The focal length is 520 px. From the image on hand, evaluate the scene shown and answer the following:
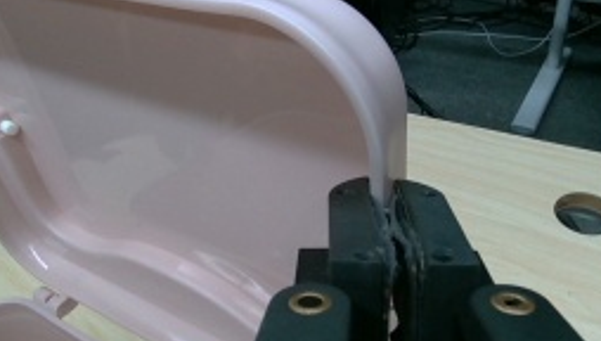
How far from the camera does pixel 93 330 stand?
1.303 feet

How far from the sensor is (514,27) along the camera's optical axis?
6.244 ft

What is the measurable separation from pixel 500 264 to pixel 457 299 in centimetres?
33.9

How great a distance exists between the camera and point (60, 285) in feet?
0.86

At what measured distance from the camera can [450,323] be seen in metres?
0.07

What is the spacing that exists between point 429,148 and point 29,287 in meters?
0.38

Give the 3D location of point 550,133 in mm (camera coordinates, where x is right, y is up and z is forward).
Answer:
(711, 105, 1418)

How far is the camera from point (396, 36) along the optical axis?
1.97m

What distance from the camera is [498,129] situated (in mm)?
1474

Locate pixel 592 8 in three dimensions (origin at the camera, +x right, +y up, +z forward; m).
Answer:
(0.987, 0.548, 1.680)

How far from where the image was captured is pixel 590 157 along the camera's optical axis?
17.87 inches

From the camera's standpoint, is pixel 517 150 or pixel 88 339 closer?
pixel 88 339

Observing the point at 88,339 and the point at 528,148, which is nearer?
the point at 88,339

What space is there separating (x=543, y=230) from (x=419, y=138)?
0.519 feet

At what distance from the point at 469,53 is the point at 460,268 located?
6.196 feet

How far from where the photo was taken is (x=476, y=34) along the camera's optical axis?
6.245 feet

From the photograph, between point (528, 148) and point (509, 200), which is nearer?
point (509, 200)

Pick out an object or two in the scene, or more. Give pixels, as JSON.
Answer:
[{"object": "lid", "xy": [169, 143]}]
